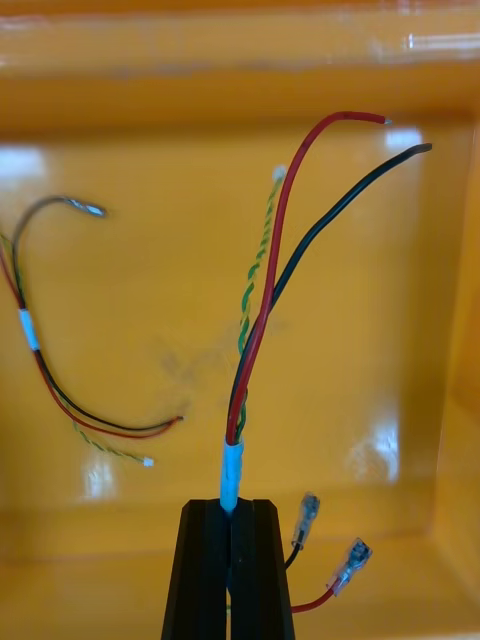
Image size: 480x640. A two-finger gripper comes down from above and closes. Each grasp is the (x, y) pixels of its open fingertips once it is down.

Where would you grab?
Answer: [[232, 309], [282, 331]]

